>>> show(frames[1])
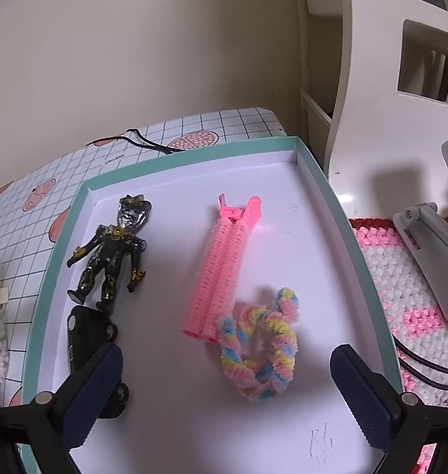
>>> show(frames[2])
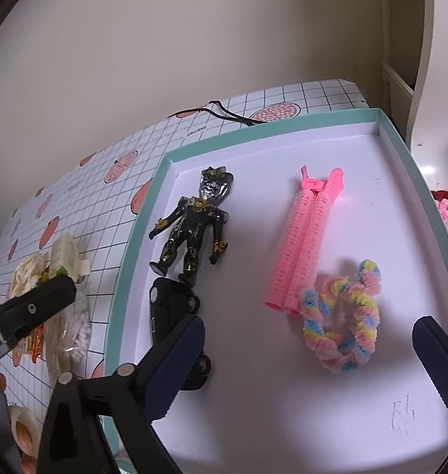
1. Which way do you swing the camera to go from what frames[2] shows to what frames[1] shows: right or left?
right
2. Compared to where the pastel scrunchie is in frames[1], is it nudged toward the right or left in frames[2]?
right
